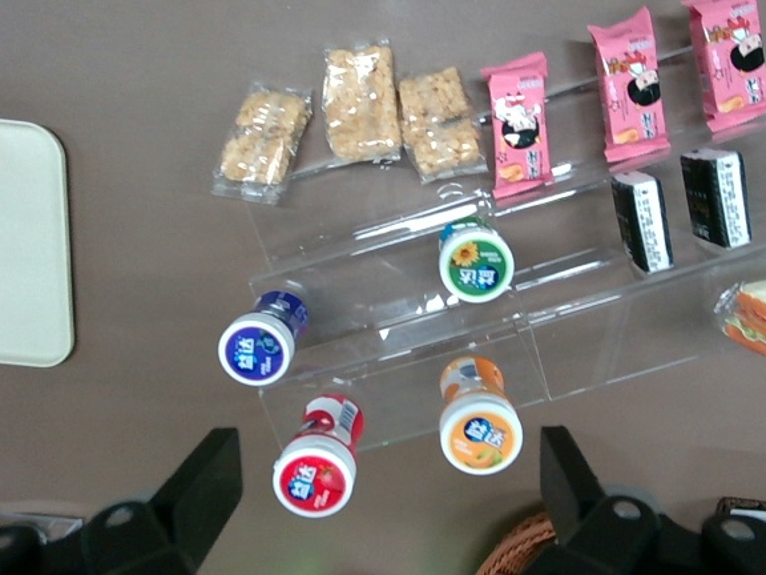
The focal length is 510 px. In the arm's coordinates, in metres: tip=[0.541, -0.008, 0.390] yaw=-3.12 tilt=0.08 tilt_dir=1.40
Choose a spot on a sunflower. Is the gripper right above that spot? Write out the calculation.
Sunflower: at (464, 256)
Going straight down, the gripper lands at: (425, 228)
Error right in the image ≈ 0.033 m
Error up in the image ≈ 0.005 m (measured in the arm's xy plane; from this camera angle, the point appears below the landing spot)
Image right, in the arm's axes = (cos(yaw), sin(yaw)) = (cos(-3.12), sin(-3.12)) = (-1.000, -0.022)
Image up, in the arm's axes = (-sin(yaw), cos(yaw)) = (0.022, -1.000)
Move = error right × image right + error up × image up = 0.033 × (-1.000, -0.022) + 0.005 × (0.022, -1.000) = (-0.033, -0.006) m
New position = tip + move = (0.541, -0.008) + (-0.033, -0.006) = (0.508, -0.014) m
Distance to move = √((-0.033)² + (-0.006)²) = 0.034 m
Lined up (within 0.02 m)? 0.034 ≥ 0.02, so no
